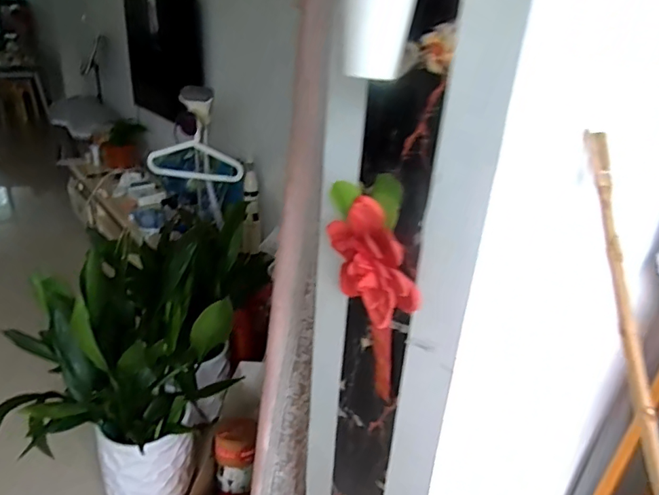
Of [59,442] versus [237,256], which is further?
[237,256]

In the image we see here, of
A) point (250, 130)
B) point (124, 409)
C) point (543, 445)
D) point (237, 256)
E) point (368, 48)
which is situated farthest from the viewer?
point (250, 130)

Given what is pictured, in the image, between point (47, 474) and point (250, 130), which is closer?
point (47, 474)

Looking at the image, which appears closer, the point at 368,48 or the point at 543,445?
the point at 368,48

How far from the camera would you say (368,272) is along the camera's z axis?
568 millimetres

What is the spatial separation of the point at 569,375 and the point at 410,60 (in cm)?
70.5

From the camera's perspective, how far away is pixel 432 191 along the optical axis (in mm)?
494

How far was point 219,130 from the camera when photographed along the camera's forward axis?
244.8cm

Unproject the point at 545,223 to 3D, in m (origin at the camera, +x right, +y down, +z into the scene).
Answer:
(0.366, -0.041, 0.832)

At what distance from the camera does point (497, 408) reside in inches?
40.68

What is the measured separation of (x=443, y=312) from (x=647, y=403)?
22.9 cm

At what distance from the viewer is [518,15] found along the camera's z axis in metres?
0.37

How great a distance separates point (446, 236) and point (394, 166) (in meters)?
0.10

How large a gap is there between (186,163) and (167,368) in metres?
0.84

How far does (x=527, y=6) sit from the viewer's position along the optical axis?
0.37m

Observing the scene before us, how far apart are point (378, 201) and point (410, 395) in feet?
0.78

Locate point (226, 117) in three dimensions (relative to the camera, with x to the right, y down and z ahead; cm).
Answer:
(-51.2, -64.4, 243.5)

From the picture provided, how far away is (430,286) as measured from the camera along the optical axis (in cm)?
52.5

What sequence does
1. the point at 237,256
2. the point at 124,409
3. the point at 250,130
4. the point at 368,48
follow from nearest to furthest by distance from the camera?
the point at 368,48 < the point at 124,409 < the point at 237,256 < the point at 250,130

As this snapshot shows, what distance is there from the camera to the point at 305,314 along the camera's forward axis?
0.93 m

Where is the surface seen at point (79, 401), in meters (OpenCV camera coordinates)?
(-0.664, 0.409, 1.300)

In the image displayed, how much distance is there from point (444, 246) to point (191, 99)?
1.48 metres

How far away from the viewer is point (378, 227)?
0.56 m
